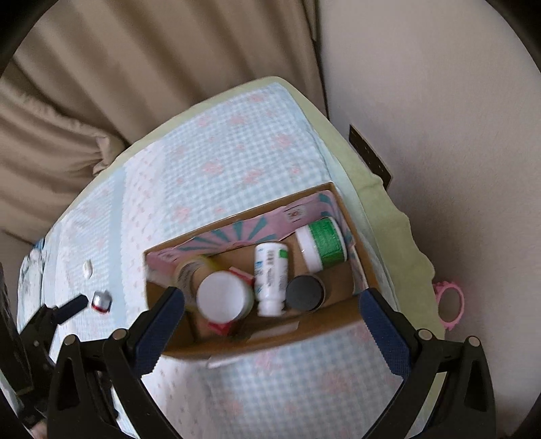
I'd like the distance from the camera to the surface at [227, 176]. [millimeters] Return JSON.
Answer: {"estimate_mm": 407}
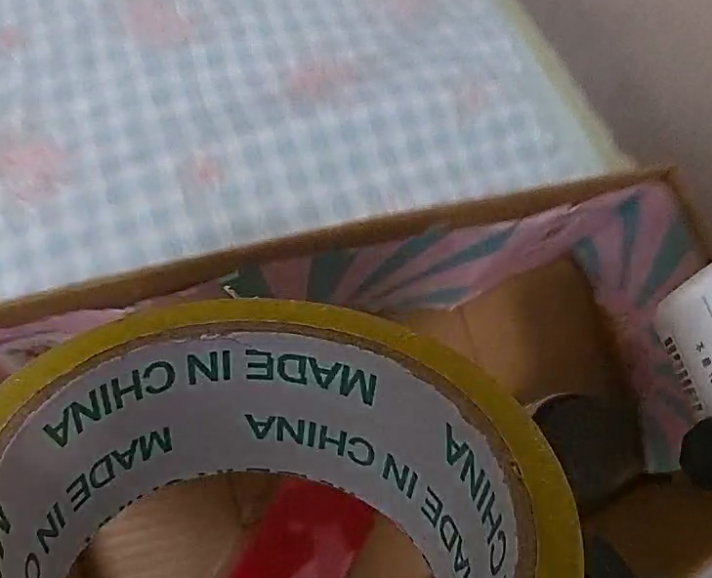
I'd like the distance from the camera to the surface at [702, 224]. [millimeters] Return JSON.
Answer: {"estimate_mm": 235}
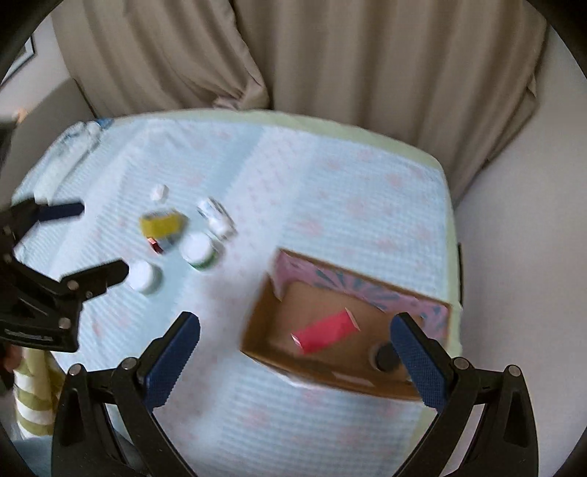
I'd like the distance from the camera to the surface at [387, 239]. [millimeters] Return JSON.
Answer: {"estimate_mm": 454}
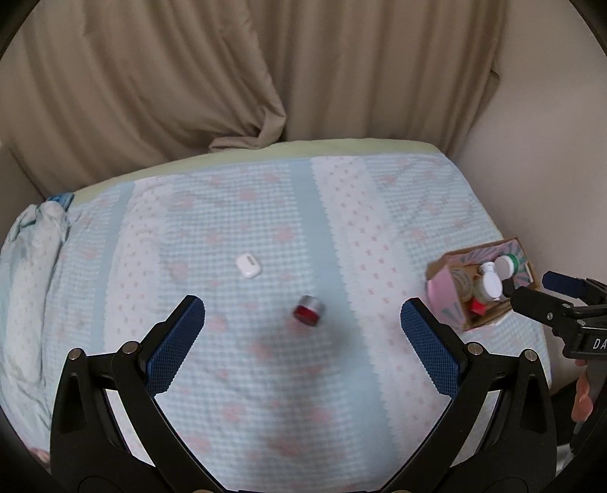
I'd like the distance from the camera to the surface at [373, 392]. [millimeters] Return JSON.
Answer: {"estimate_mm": 347}
